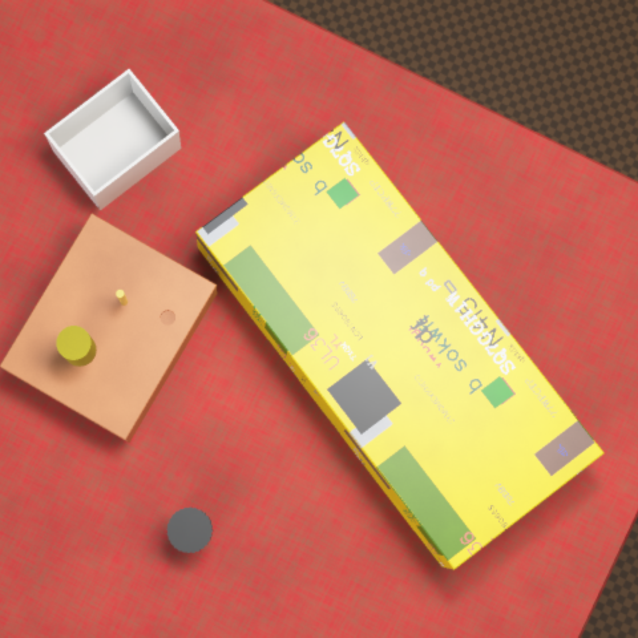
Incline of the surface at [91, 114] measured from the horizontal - 89°
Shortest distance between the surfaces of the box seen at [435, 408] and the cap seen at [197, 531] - 99 mm
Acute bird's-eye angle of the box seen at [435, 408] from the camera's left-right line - 52°
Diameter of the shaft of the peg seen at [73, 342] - 21 mm
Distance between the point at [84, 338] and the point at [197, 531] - 141 mm
